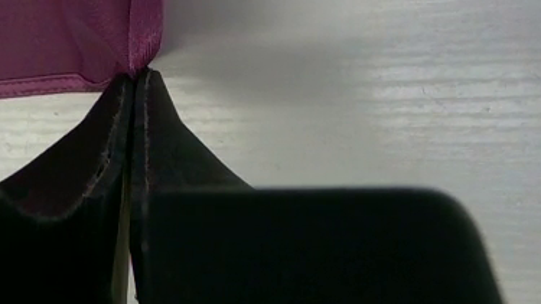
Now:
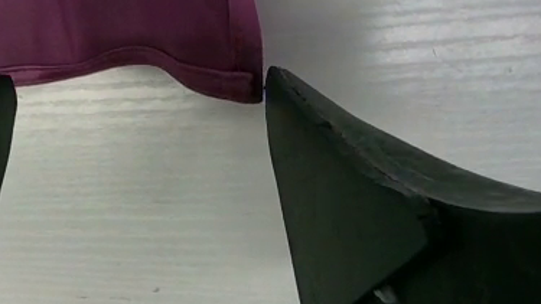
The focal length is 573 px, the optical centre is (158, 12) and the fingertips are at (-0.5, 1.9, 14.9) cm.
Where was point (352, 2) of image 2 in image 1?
[353, 43]
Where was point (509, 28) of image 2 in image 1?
[488, 72]
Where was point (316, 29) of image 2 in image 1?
[317, 65]
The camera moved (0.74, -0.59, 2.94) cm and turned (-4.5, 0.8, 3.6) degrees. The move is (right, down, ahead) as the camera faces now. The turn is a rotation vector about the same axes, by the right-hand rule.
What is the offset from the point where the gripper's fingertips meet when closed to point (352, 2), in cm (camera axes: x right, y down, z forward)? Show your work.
Same point in image 1: (353, 43)
Lens distortion: small
With the camera's turn undone = (353, 43) rotated by (4.5, -0.8, -3.6) degrees = (344, -14)
Disparity in y = -14 - 2 = -16 px
Pixels from centre = -14 - 12 = -26 px
Depth = (focal length * move down - pixels from centre * move ahead) / disparity = (573 * (-0.59) - (-26) * 2.94) / (-16) = (-338.07 - (-76.44)) / (-16) = -261.63 / (-16) = 16.4 cm
Right of the camera = (x - centre x) * depth / focal length = (352 - 158) * 16.4 / 573 = 5.6 cm
Down from the camera = (y - centre y) * depth / focal length = (2 - 12) * 16.4 / 573 = -0.3 cm
From the fingertips = (right, down, depth) - fingertips = (5.6, -0.3, 16.4) - (-0.5, 1.9, 14.9) = (6.1, -2.2, 1.5) cm
If I closed now, would that point be between the fingertips? no
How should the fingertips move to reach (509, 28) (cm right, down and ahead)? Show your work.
Same point in image 1: (488, 72)
Lens distortion: small
With the camera's turn undone = (488, 72) rotated by (4.5, -0.8, -3.6) degrees = (478, 6)
Disparity in x = 478 - 509 = -31 px
Pixels from centre = 478 - 158 = 320 px
Depth = (focal length * move right - pixels from centre * move ahead) / disparity = (573 * 0.74 - 320 * 2.94) / (-31) = (424.02 - 940.8) / (-31) = -516.78 / (-31) = 16.7 cm
Right of the camera ~ 10.4 cm
Down from the camera ~ 0.5 cm
From the fingertips = (right, down, depth) - fingertips = (10.4, 0.5, 16.7) - (-0.5, 1.9, 14.9) = (10.9, -1.4, 1.8) cm
If I closed now, would that point be between the fingertips? no
